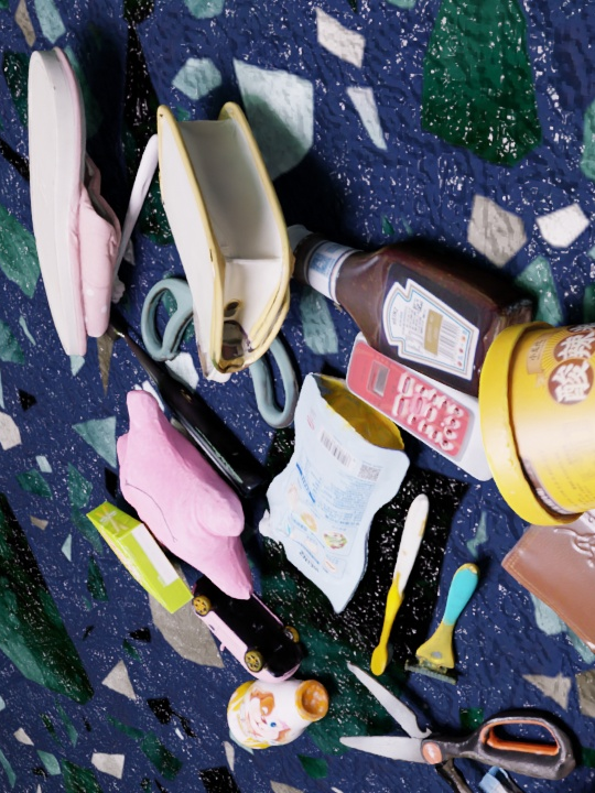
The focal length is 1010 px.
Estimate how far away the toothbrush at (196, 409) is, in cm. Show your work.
Opposite edges: (110, 320), (263, 495)
Actual span across the line of sight ≈ 20.1 cm
Span in the image = sqrt((263 - 110)^2 + (495 - 320)^2) = 232 px
Depth = focal length * actual span / span in the image = 1010 * 20.1 / 232 = 87.5 cm
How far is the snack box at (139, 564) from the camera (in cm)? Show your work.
Opposite edges: (102, 502), (181, 607)
Actual span across the line of sight ≈ 12.2 cm
Span in the image = sqrt((181 - 102)^2 + (607 - 502)^2) = 131 px
Depth = focal length * actual span / span in the image = 1010 * 12.2 / 131 = 94.1 cm
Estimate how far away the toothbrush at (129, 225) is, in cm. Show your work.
Opposite edges: (157, 137), (111, 299)
Actual span across the line of sight ≈ 13.9 cm
Span in the image = sqrt((157 - 111)^2 + (299 - 137)^2) = 168 px
Depth = focal length * actual span / span in the image = 1010 * 13.9 / 168 = 83.6 cm
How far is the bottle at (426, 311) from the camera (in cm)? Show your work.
Opposite edges: (289, 226), (499, 331)
Actual span across the line of sight ≈ 15.7 cm
Span in the image = sqrt((499 - 289)^2 + (331 - 226)^2) = 235 px
Depth = focal length * actual span / span in the image = 1010 * 15.7 / 235 = 67.5 cm
